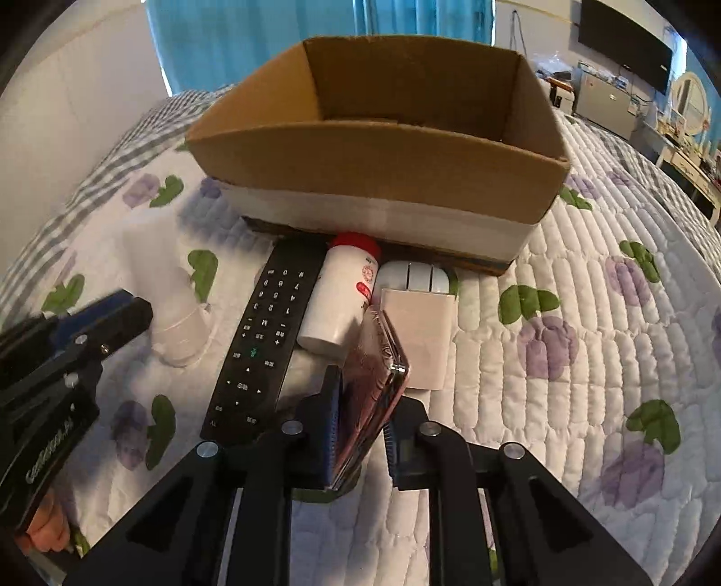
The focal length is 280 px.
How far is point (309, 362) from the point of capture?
161mm

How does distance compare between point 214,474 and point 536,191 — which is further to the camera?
point 536,191

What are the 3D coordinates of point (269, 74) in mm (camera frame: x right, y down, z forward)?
(-78, -196, 169)

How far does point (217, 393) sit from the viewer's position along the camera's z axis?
0.450 ft

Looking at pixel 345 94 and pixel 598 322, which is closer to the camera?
pixel 598 322

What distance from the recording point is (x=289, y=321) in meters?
0.161

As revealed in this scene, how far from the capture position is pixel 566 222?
6.99 inches

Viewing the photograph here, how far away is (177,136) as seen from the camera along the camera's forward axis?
23.8 centimetres

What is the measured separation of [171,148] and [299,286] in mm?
253

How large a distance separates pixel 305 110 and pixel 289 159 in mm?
172

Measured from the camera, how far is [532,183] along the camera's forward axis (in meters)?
0.097

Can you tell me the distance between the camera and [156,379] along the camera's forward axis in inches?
5.72

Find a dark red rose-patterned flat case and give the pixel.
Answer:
(376,361)

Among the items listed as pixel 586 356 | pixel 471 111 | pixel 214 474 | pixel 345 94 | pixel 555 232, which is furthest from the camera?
pixel 345 94

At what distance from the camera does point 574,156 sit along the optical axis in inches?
8.52

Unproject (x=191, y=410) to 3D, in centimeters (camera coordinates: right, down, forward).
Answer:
(-10.3, 6.6, 13.8)

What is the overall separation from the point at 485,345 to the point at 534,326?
37 millimetres

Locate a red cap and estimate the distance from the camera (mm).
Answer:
[356,242], 171 mm

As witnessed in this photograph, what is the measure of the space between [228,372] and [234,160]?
12.3 centimetres
